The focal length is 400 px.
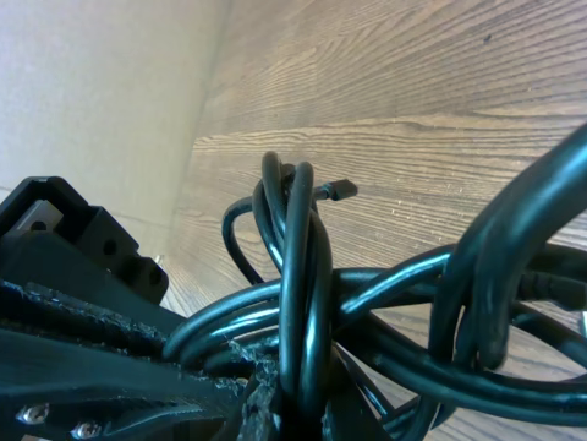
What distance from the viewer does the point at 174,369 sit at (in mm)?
103

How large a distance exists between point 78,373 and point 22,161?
888 mm

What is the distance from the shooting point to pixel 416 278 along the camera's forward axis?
0.273 ft

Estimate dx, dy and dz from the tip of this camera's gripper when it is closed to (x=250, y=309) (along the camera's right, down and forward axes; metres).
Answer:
(-0.015, -0.013, 0.001)

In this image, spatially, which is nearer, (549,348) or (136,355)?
(136,355)

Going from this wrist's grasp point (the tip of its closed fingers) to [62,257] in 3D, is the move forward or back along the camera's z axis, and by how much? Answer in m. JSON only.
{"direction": "forward", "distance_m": 0.024}

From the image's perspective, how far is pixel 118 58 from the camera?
874 millimetres

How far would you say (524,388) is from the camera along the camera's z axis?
0.083 meters

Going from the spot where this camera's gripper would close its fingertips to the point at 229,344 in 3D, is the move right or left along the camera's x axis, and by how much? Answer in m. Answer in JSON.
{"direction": "left", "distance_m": 0.021}

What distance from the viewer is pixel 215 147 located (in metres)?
0.828

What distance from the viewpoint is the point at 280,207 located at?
99 millimetres

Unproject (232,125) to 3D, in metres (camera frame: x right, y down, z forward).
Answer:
(-0.117, -0.184, 0.776)

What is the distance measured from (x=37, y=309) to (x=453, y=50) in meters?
0.370

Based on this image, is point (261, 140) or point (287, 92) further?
point (261, 140)

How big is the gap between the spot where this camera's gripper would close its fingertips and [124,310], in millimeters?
54

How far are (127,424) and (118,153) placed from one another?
882 mm

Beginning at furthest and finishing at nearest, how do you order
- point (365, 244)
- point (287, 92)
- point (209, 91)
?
point (209, 91)
point (287, 92)
point (365, 244)

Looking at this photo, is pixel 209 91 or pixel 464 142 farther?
pixel 209 91

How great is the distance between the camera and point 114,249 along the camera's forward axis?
0.168m

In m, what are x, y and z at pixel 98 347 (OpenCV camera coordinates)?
(-0.051, 0.033, 0.106)

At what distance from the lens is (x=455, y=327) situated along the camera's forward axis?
0.277ft

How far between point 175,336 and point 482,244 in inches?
3.02

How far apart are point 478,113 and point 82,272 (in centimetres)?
30.9

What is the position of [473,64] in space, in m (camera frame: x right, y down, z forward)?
(0.155, -0.134, 0.331)

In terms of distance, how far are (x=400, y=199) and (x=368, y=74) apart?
0.170 m

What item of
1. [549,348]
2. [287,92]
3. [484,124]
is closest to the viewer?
[549,348]

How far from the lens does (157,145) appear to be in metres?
0.951
